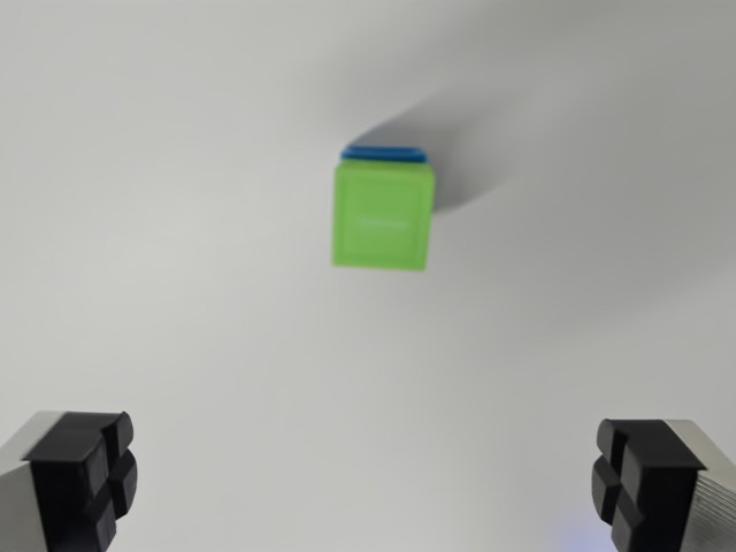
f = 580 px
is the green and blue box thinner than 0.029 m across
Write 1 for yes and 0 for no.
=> 0
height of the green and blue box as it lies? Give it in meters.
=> Roughly 0.104 m.
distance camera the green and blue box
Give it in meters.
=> Roughly 0.311 m.
